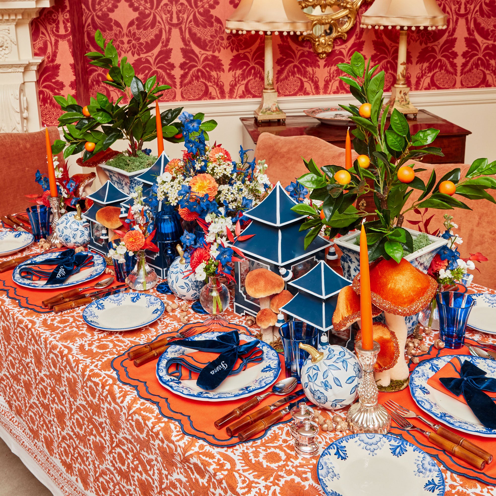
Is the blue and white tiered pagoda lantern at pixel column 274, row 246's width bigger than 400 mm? nope
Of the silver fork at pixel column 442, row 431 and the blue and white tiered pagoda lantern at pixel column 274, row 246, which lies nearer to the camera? the silver fork
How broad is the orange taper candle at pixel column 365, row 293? 0.018 m
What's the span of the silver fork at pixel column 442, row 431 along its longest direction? 0.225 m
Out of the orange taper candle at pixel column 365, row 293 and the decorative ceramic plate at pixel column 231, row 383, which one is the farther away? the decorative ceramic plate
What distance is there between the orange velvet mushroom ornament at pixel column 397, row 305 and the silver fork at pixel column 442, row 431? 0.256 m
